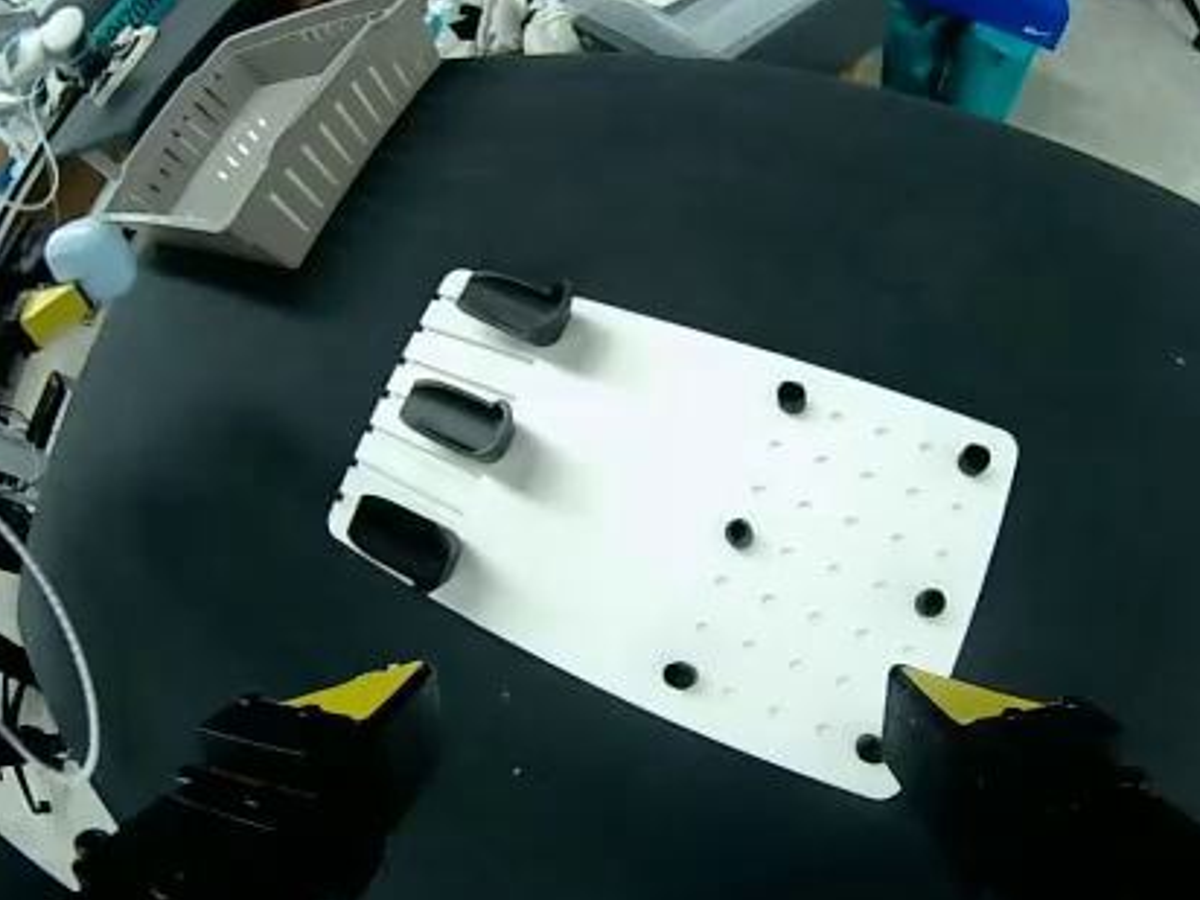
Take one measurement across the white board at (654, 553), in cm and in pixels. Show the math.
Physical span ≈ 15.8 cm
Opposite edges: (601, 687), (739, 344)
Apparent span = √((739 − 601)² + (687 − 344)²) = 370 px
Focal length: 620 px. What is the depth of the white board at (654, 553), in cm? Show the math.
Depth = focal length × physical span / apparent span = 620 × 15.8 / 370 = 26.5 cm
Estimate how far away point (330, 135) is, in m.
0.345
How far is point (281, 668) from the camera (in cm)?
28.1
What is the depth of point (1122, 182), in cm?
25.7
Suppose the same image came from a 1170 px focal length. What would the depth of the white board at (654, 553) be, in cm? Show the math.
Depth = focal length × physical span / apparent span = 1170 × 15.8 / 370 = 50.0 cm
